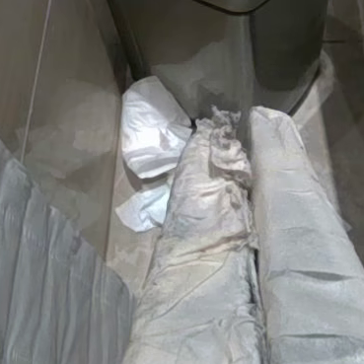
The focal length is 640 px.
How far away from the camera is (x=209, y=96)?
73.5cm

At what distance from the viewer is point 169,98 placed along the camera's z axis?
794 mm

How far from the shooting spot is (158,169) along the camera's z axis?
778mm

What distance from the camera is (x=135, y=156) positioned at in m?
0.791

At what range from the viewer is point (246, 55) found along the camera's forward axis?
2.043 ft

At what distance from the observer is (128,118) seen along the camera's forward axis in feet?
2.686

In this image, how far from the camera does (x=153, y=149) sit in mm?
788

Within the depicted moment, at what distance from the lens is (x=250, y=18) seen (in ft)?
1.848

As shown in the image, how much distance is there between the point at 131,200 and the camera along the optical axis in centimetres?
78.4
